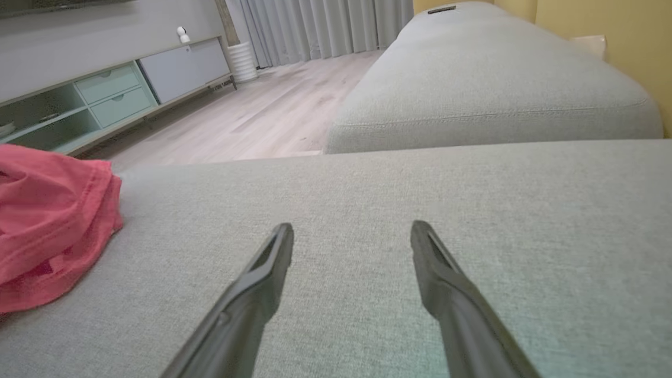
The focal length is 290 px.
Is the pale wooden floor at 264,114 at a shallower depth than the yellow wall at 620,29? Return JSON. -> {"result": false}
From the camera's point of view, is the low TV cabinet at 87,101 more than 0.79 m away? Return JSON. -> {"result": true}
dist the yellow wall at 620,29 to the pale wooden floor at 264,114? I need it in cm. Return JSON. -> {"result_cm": 183.6}
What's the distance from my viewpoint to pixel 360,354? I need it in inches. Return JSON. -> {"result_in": 5.1}
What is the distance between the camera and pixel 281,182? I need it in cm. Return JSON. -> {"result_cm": 31.0}
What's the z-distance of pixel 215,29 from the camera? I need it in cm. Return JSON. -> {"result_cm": 328.3}
